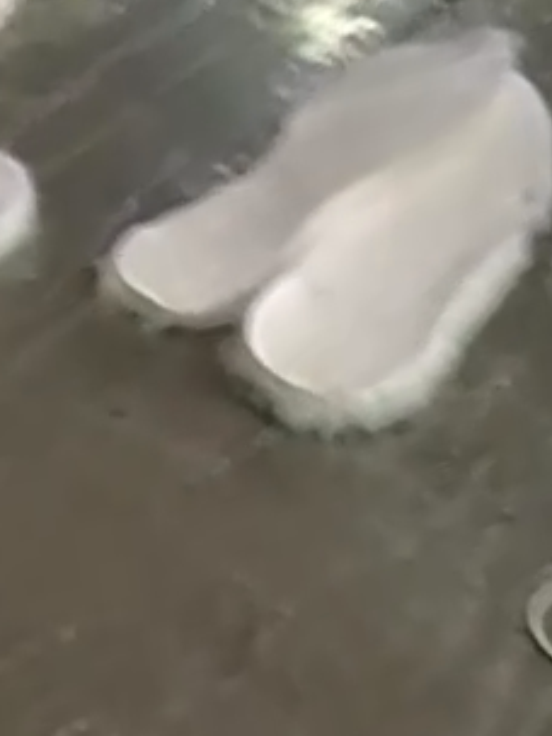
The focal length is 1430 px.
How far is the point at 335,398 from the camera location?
0.523 meters

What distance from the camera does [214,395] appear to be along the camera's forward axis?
54.1cm

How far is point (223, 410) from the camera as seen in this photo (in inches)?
21.11

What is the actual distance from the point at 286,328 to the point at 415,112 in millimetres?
171

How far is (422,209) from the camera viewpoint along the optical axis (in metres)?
0.612

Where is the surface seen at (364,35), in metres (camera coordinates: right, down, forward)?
(0.049, -0.185, 0.797)

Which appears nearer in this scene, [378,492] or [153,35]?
[378,492]

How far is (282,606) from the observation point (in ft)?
1.516

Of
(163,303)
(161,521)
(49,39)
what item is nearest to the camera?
(161,521)

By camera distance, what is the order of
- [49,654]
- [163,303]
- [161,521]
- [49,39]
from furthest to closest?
1. [49,39]
2. [163,303]
3. [161,521]
4. [49,654]

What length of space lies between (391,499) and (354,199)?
16.0 centimetres

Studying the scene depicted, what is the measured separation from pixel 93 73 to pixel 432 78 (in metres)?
0.175

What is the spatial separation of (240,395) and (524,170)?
0.591 feet

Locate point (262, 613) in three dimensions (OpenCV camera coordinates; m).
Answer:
(-0.004, 0.079, 0.458)

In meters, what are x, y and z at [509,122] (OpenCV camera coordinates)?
(0.107, -0.113, 0.655)

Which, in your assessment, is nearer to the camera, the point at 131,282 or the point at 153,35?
the point at 131,282

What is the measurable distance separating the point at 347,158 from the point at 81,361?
16.2cm

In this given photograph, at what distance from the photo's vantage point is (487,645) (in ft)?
1.487

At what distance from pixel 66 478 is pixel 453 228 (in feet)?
0.669

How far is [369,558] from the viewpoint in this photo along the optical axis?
0.481m

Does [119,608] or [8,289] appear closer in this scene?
[119,608]

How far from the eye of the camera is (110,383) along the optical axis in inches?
21.42

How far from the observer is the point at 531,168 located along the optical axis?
636mm
